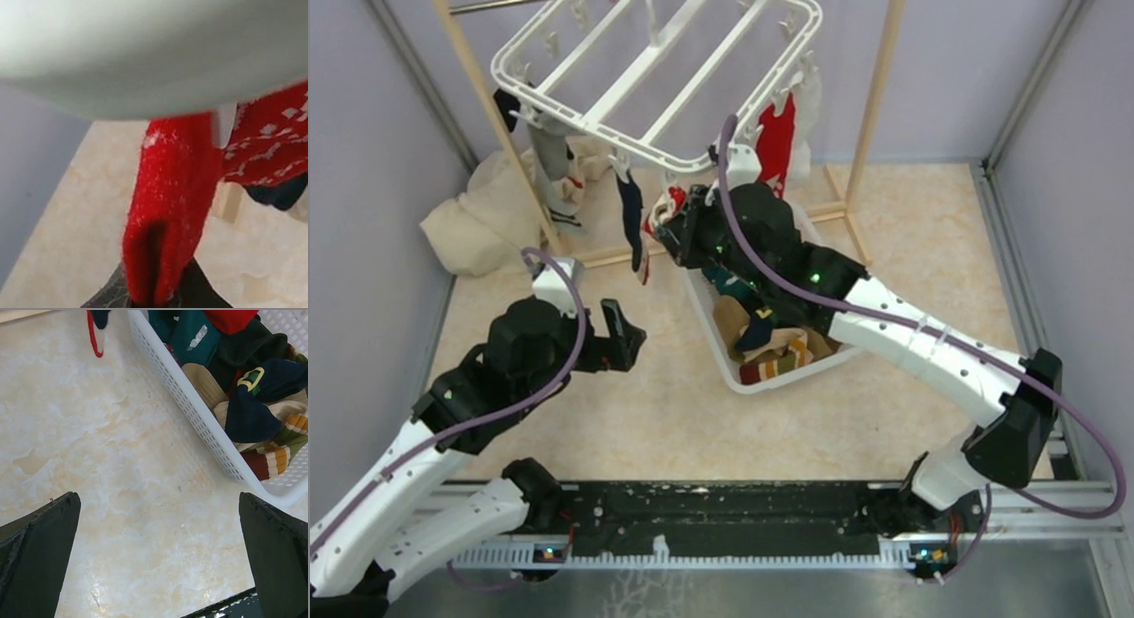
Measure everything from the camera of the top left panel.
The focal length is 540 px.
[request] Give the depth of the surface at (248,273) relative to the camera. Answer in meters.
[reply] About 0.508 meters
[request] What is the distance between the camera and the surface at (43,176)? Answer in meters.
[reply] About 0.747 meters
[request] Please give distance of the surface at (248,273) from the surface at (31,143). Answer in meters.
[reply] About 0.359 meters
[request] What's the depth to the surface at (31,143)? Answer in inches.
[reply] About 28.7 inches
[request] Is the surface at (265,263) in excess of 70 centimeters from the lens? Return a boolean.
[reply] False
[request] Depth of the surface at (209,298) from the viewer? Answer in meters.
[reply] About 0.101 meters
